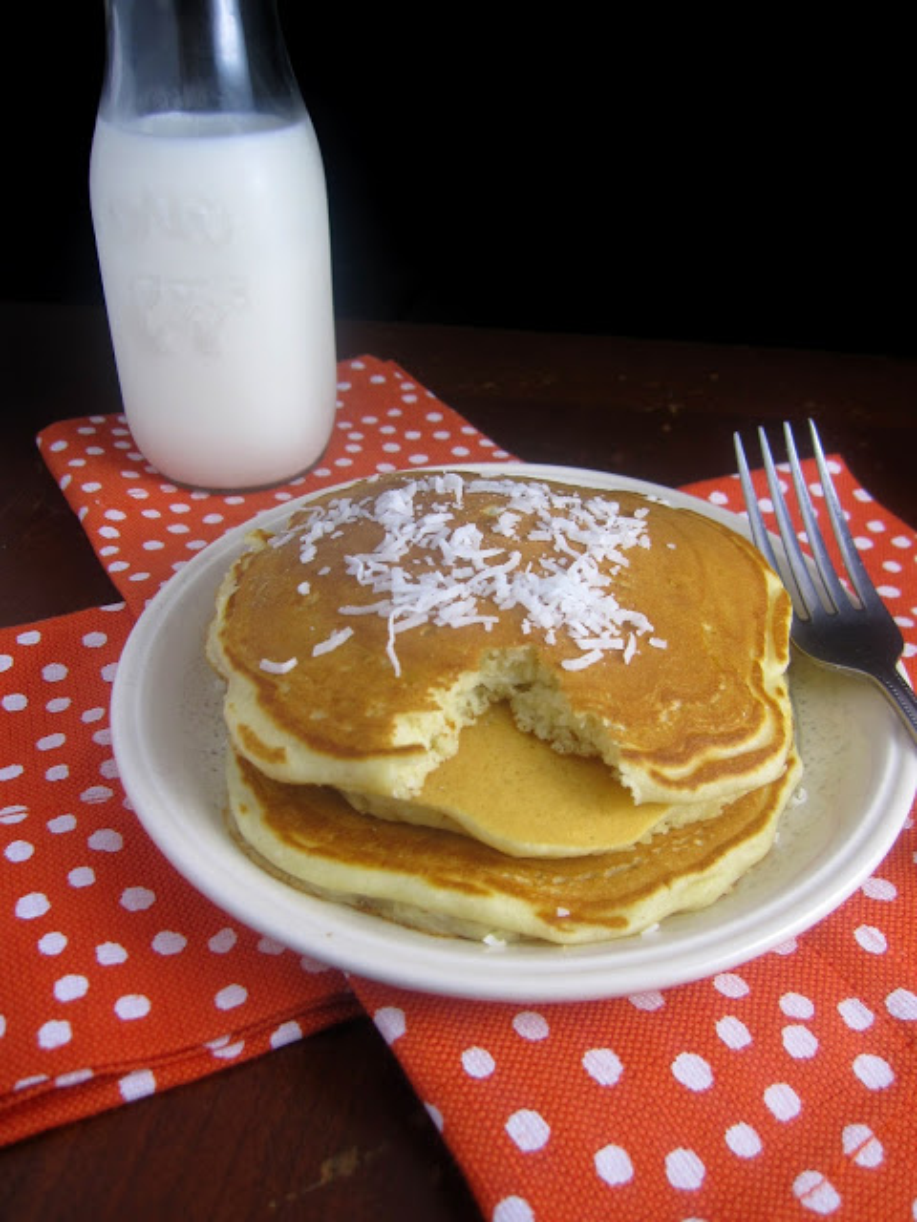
3D distance between the cut piece of pancake at 512,632 and the fork tines at 795,562: 4.1 in
the surface at 505,737 depth estimate: 13.6 in
the fork tines z distance from camera: 16.5 in
sensor-to-bottom pancake at 497,877 distance: 12.8 in
direct distance the bottom pancake at 497,877–the surface at 505,737: 1.3 in
the surface at 161,75 depth (from camera): 17.6 in
